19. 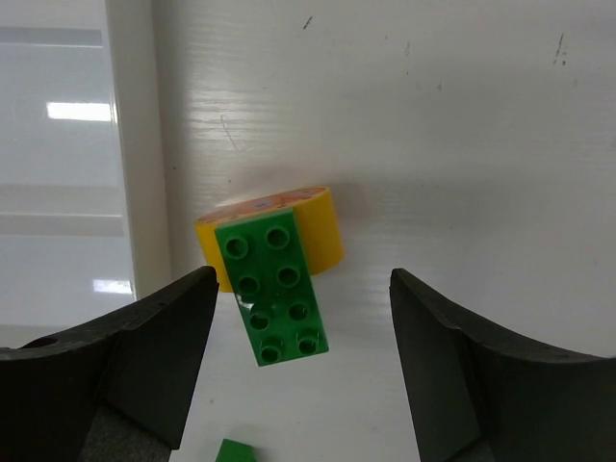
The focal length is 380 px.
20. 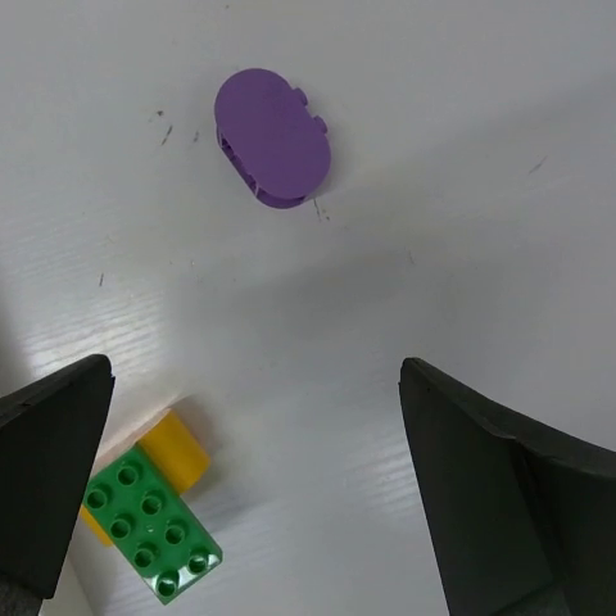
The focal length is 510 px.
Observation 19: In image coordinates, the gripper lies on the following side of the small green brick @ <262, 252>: right.
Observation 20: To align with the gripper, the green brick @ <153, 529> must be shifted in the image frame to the right.
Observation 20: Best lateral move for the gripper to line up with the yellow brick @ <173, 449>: left.
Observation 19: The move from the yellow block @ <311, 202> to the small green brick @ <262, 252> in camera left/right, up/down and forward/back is 18 millimetres to the left, 19 millimetres down and 7 millimetres back.
